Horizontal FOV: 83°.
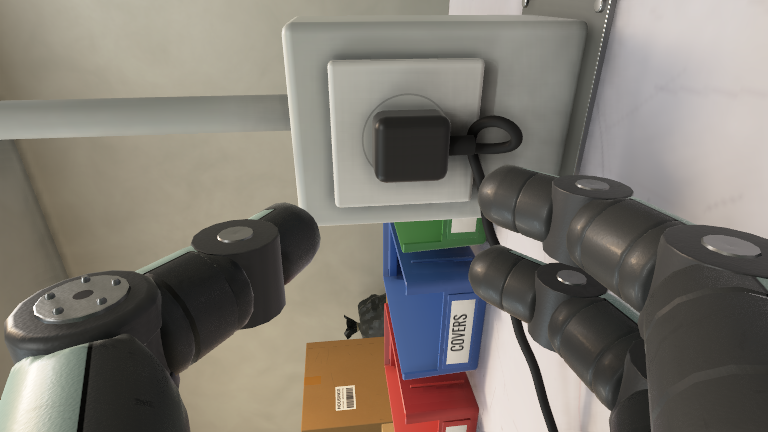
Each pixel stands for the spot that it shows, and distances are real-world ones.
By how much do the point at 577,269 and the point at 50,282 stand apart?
131.27 inches

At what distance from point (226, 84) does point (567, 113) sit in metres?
2.482

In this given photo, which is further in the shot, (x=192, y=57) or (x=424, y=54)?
(x=192, y=57)

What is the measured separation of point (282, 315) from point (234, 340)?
427 mm

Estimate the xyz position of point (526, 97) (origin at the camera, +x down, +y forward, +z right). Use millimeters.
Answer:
(-69, 251, 82)

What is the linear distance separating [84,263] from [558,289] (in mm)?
3376

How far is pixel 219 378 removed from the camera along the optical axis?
341.1 centimetres

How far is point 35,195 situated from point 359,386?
231.0 centimetres

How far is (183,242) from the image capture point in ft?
9.326

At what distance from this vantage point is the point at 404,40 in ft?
0.753

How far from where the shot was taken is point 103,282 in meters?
0.094

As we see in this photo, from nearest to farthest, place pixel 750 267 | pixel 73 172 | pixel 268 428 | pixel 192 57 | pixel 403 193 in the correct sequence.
pixel 750 267 → pixel 403 193 → pixel 192 57 → pixel 73 172 → pixel 268 428

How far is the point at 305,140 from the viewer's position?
0.813ft

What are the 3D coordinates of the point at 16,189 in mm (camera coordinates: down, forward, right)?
(-149, 2438, -2064)

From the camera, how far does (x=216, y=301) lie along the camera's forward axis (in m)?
0.105

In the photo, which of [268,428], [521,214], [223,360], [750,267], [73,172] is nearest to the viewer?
[750,267]

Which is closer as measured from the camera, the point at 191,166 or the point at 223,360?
the point at 191,166

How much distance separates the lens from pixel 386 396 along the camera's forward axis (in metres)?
1.663

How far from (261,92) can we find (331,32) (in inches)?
95.42

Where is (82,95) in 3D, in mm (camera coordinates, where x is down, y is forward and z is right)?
(-659, 2373, -1648)

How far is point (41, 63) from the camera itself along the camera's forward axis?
2280 mm

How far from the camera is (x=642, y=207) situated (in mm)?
105

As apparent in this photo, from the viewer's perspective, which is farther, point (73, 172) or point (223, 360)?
point (223, 360)
